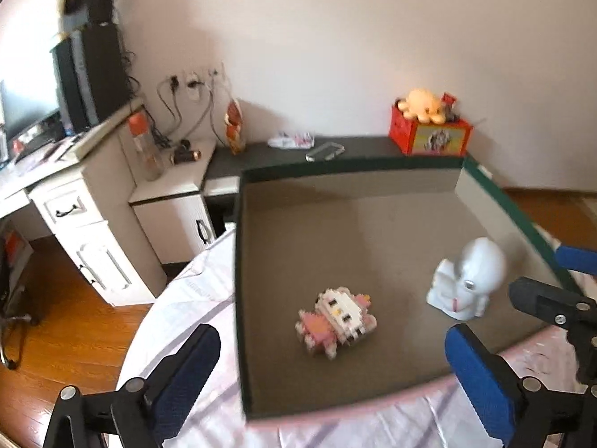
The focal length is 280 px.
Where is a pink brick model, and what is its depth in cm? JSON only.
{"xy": [340, 319], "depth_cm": 18.2}
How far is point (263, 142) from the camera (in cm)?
110.9
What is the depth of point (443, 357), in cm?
18.8
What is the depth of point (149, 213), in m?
0.842
